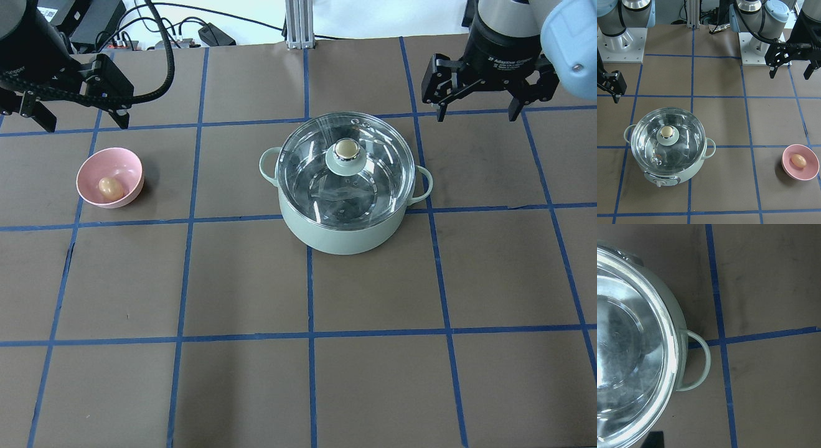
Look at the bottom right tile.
Query: How much should the claw move across and up or down to aim at the lid @ (622, 337), in metres? Format: JSON Count right and up as positive.
Result: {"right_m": -0.143, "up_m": 0.033}
Query: I need the approach-axis distance from the fingertips to the lid @ (622, 337). Use metres. Format: JSON
Result: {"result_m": 0.197}
